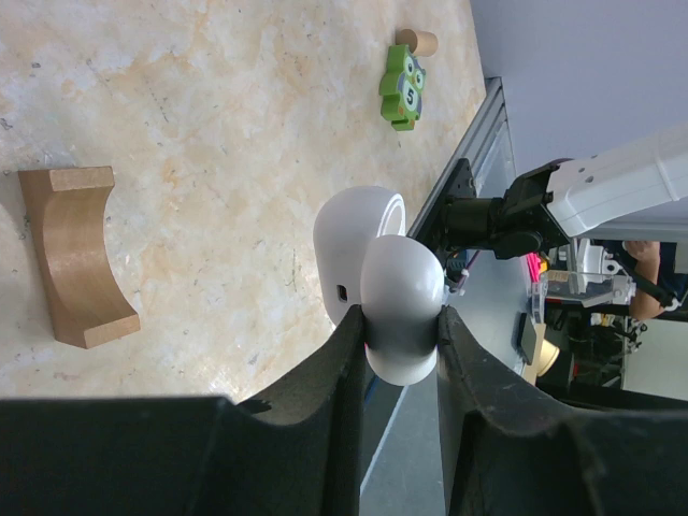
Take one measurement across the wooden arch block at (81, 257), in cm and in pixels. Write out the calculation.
Real size ≈ 7.4 cm
Edges: (64, 168), (99, 344)
Apparent size = √((99 - 64)² + (344 - 168)²) = 179 px
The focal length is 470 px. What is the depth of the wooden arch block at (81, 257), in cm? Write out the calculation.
Distance = focal length · real size / apparent size = 470 · 7.4 / 179 = 19.4 cm
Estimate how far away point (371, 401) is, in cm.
44.4
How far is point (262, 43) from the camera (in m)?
0.301
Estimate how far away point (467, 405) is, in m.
0.080
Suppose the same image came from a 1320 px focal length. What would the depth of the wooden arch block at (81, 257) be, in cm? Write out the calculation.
Distance = focal length · real size / apparent size = 1320 · 7.4 / 179 = 54.6 cm
